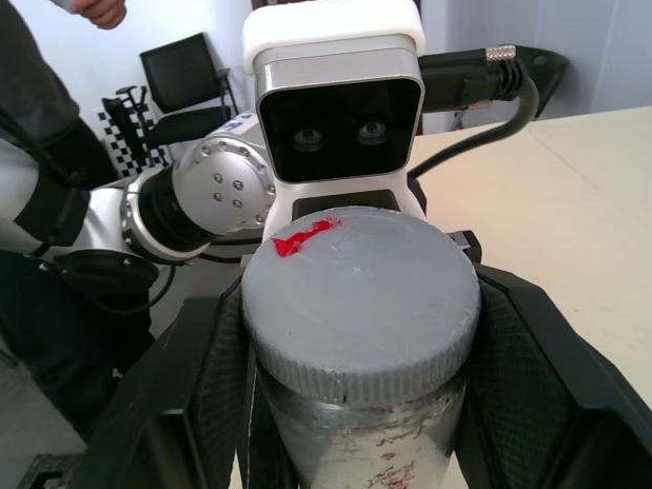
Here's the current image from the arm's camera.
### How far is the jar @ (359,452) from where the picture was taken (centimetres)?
Close to 7.5 cm.

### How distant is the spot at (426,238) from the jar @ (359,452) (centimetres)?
They're about 4.4 cm apart.

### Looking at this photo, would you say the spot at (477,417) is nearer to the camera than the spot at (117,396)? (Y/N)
N

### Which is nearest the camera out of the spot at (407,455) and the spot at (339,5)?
The closer one is the spot at (407,455).

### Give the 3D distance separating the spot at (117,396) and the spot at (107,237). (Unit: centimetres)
Roughly 23.8 cm in a straight line.

